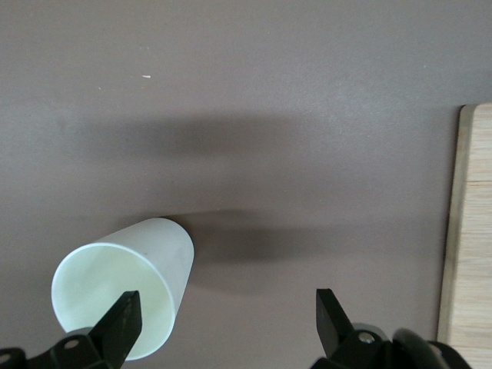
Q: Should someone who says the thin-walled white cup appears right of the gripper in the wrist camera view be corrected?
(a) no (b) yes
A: b
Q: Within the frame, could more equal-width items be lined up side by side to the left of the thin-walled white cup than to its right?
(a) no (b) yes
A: a
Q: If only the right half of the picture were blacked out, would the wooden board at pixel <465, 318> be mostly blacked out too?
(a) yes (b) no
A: a
